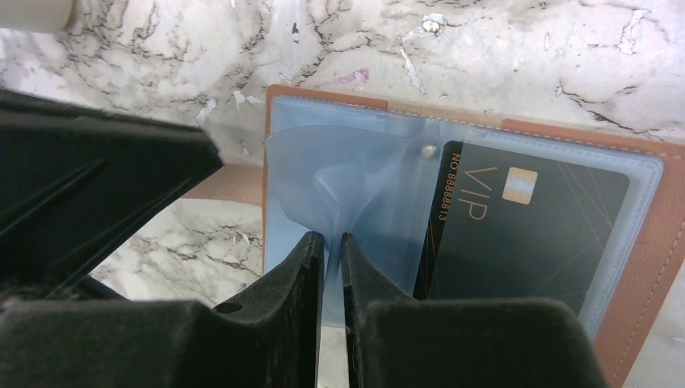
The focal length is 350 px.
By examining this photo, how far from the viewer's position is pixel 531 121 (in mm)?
118

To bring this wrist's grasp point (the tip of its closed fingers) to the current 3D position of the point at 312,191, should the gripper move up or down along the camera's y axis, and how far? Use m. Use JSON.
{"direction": "up", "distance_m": 0.021}

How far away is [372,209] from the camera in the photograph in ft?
0.47

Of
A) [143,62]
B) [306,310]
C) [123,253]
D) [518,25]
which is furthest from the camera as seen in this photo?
[123,253]

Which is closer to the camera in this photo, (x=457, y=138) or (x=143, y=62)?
(x=457, y=138)

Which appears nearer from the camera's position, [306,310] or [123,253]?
[306,310]

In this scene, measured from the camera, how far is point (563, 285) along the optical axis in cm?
11.3

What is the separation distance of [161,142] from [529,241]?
12.5 cm

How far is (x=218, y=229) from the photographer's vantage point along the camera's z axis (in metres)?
0.21

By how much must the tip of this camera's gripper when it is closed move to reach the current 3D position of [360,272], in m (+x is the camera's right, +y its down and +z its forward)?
(0.010, 0.002, -0.052)

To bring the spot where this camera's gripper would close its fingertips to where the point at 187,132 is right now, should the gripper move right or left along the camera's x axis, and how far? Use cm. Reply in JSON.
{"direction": "left", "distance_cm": 4.9}

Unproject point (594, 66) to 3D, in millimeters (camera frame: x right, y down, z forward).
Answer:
(77, -40, 106)

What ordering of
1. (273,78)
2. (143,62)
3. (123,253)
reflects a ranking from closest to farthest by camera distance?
1. (273,78)
2. (143,62)
3. (123,253)

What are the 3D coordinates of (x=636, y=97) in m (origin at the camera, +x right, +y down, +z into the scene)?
(0.087, -0.029, 0.103)

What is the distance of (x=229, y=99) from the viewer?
181mm

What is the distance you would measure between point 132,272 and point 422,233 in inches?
9.55

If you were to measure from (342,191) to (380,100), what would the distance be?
4.0cm

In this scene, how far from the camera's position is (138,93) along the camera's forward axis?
0.710 feet

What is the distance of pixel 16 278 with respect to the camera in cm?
10.6

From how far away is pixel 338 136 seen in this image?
144 millimetres

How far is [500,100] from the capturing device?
12.1cm

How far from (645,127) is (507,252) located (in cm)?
5.5

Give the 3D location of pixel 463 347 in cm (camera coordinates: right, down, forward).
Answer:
(1.0, 1.3, 3.1)

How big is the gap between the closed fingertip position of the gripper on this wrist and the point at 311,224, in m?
0.01

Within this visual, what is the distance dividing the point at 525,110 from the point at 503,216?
0.120 feet

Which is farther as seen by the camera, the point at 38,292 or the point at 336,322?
the point at 336,322

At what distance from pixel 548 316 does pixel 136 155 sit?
11.8cm
